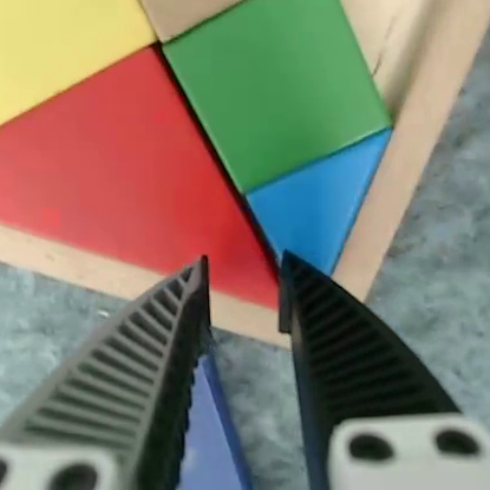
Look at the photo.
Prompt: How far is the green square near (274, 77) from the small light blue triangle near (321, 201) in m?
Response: 0.028 metres

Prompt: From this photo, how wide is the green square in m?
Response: 0.035 metres

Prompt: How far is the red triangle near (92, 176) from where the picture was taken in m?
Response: 0.117 metres

